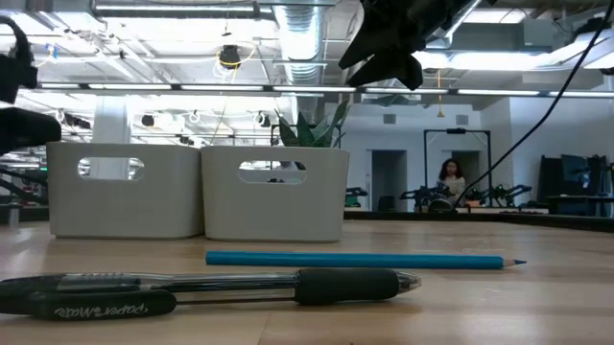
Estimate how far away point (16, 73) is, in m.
0.216
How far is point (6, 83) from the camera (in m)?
0.211
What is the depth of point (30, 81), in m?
0.225
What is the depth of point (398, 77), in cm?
42.4
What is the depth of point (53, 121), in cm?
29.0
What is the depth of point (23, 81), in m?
0.221
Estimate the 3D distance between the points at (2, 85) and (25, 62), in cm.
3.0
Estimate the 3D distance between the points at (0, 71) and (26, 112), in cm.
7.7
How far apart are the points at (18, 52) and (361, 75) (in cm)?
34.8
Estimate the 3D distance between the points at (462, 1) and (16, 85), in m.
0.445
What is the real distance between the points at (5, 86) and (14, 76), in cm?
1.0
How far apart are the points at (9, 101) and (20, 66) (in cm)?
2.5
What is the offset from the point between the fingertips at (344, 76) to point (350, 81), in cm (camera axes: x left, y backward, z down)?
-1.0, -1.9, 0.2
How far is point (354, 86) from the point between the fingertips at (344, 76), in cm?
2.3
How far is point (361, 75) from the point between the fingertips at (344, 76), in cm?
3.0
